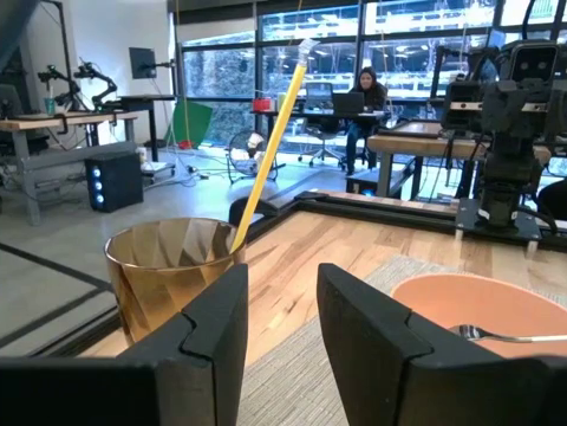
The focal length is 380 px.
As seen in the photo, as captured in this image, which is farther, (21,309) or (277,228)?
(21,309)

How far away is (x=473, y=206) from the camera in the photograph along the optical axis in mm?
769

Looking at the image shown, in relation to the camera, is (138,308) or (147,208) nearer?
(138,308)

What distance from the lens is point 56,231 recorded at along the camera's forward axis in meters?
3.002

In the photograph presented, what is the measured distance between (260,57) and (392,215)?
4893 millimetres

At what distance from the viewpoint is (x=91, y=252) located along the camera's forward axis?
2.632 metres

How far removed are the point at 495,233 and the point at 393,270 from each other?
0.228m

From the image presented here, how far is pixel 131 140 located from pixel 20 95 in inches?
45.66

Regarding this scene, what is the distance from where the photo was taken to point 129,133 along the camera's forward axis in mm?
3978

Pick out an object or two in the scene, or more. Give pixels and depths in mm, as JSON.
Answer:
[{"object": "cup", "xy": [170, 284], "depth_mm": 226}]

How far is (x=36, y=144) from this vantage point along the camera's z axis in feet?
11.002

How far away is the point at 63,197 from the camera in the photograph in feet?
12.801

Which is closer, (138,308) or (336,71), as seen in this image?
(138,308)

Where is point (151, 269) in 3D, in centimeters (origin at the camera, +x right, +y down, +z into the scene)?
(-7.9, 3.4, 22.2)

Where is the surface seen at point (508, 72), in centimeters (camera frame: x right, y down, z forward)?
(29.0, -18.1, 52.0)

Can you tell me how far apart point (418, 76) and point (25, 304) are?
4.431 m

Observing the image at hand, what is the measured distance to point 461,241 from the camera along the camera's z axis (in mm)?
675

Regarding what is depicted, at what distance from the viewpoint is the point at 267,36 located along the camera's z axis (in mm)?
5070
